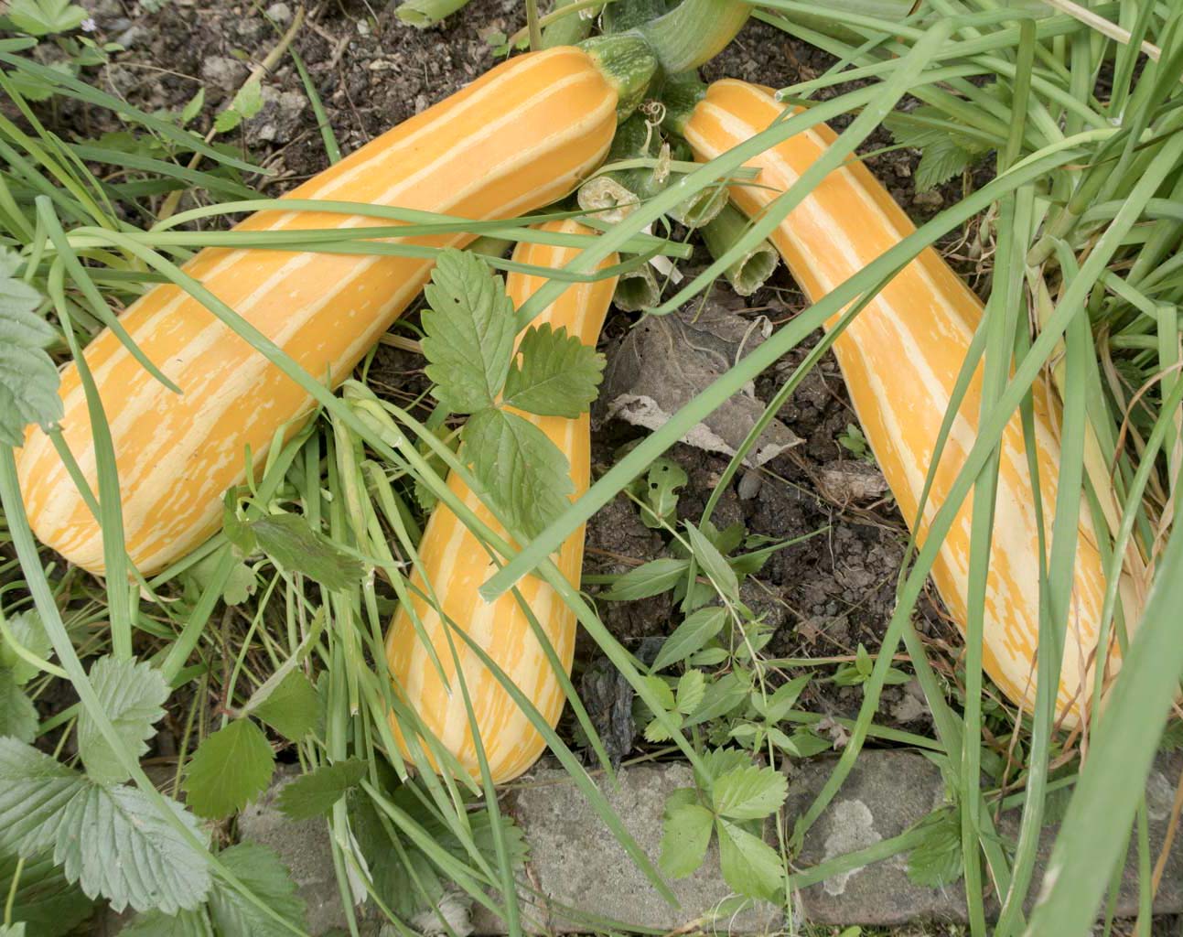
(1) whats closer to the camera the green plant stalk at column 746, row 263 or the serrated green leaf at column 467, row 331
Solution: The serrated green leaf
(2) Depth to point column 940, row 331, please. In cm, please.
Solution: 40.5cm
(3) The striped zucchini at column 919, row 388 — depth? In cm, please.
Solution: 40.4cm
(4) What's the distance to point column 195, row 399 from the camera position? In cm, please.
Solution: 38.5cm
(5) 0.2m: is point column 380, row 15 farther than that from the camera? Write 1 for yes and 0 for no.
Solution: 1
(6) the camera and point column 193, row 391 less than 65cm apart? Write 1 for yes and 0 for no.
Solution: 1
